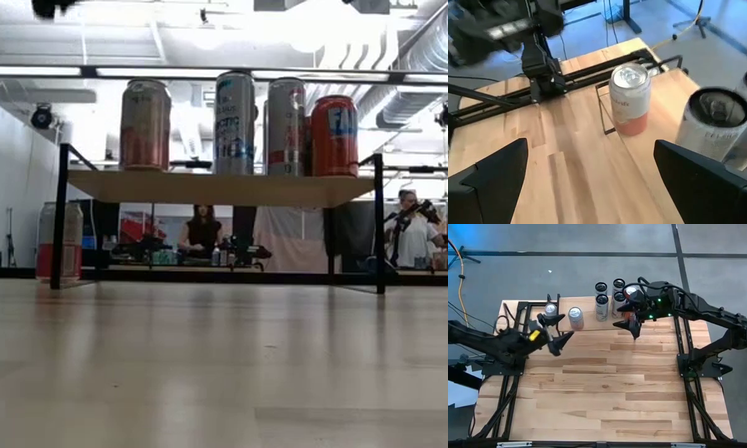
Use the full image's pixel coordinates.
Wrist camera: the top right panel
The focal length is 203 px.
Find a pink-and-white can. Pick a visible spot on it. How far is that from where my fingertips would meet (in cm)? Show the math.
Where the fingertips would meet: pixel (596, 146), depth ≈ 10.9 cm
Pink-and-white can: pixel (629, 99), depth ≈ 30.2 cm
Forward = object depth - fingertip depth = 30.2 - 10.9 = 19.3 cm
Right of the fingertips ≈ 6.8 cm
Down from the fingertips ≈ -3.8 cm
Total distance = √(forward² + right² + down²) = √(19.3² + 6.8² + (-3.8)²) = 20.8 cm
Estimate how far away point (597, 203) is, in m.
0.45
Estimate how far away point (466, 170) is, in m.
0.07
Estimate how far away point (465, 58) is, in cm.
25.6
